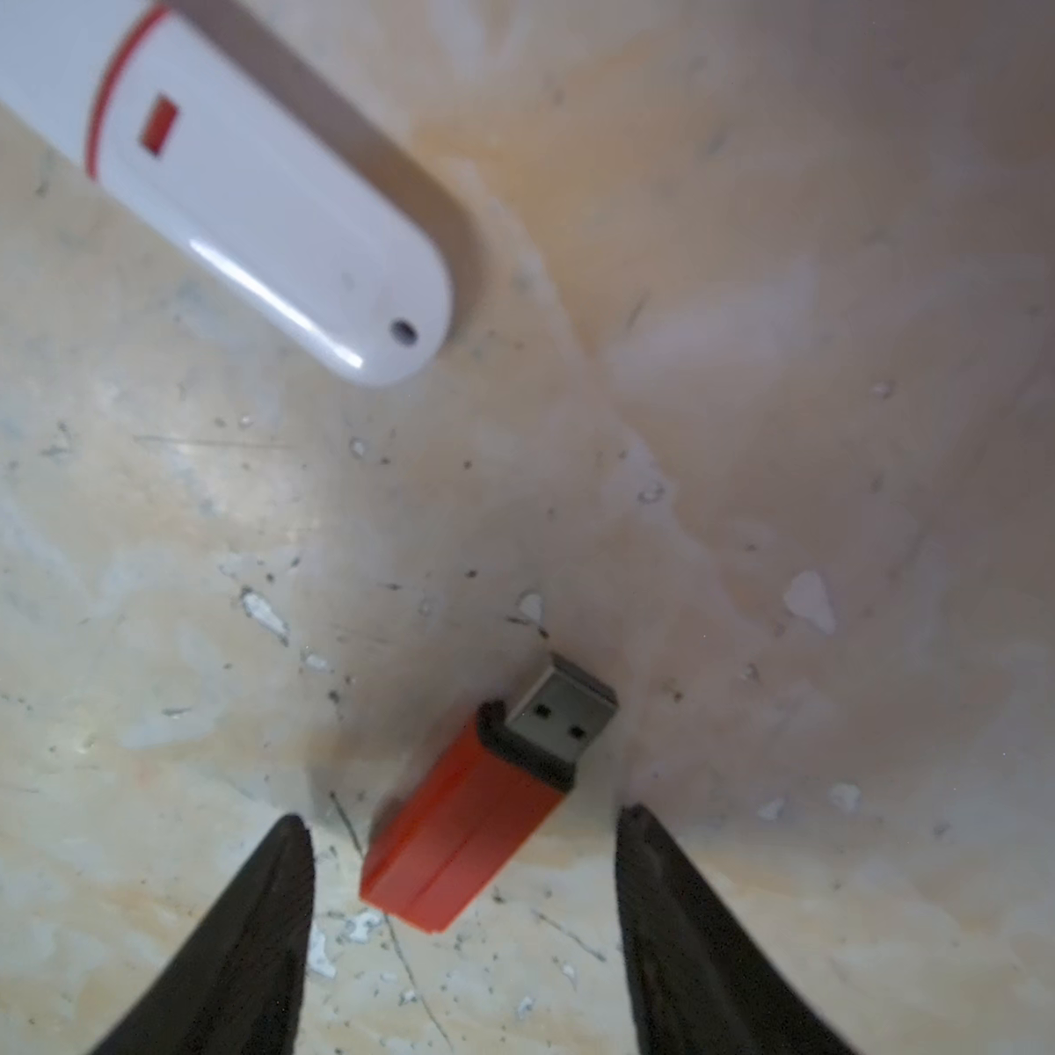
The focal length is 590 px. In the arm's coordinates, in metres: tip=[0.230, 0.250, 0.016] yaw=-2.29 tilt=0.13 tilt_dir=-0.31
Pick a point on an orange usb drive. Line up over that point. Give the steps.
Orange usb drive: at (502, 778)
Where the gripper would land: (465, 844)
Offset right in the image ≈ 0.006 m
Offset up in the image ≈ 0.014 m
Image right, in the arm's axes = (cos(yaw), sin(yaw)) = (cos(-2.29), sin(-2.29)) = (-0.659, -0.752)
Image up, in the arm's axes = (-sin(yaw), cos(yaw)) = (0.752, -0.659)
Move = offset right · image right + offset up · image up = 0.006 · (-0.659, -0.752) + 0.014 · (0.752, -0.659) = (0.007, -0.014) m
New position = tip + move = (0.230, 0.250) + (0.007, -0.014) = (0.237, 0.236) m
Length of the move = √(0.007² + (-0.014)²) = 0.016 m
Lined up before the move (within 0.02 m)? 0.016 < 0.02, so yes
